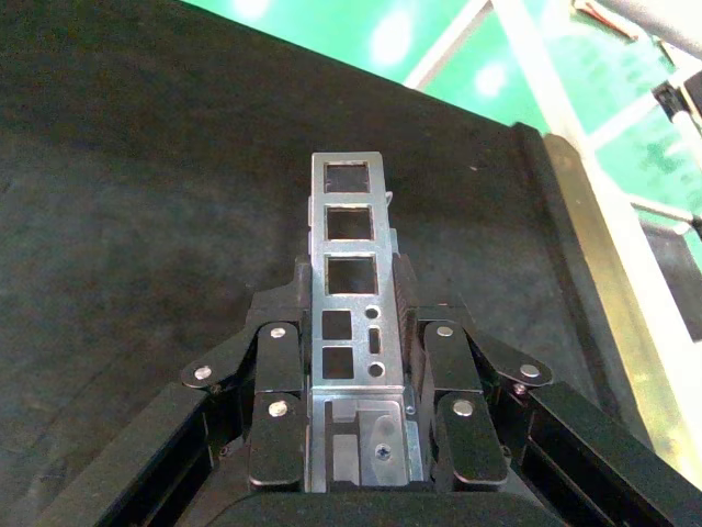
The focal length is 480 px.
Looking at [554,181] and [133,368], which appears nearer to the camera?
[133,368]

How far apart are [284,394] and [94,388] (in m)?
0.080

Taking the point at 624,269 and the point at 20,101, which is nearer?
the point at 20,101

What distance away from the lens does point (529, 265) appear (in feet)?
0.982

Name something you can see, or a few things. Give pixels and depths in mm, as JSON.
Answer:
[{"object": "dull brass-coloured side rail", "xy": [603, 296], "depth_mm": 329}]

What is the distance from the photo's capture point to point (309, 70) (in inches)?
9.85

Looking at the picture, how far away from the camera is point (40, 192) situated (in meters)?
0.155

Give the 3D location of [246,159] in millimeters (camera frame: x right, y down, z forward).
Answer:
(-46, -45, 207)

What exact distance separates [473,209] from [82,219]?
210 mm

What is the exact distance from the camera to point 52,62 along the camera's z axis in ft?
0.568

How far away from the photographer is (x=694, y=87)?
43.27 inches

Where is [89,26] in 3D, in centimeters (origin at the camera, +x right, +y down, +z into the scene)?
(-10.6, -9.6, 18.7)

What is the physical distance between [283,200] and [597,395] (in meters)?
0.221

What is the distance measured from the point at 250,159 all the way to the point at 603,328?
0.250 meters

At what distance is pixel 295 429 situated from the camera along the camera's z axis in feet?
0.298

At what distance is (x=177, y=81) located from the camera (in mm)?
202

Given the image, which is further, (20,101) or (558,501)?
(20,101)

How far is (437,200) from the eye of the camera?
27.3cm
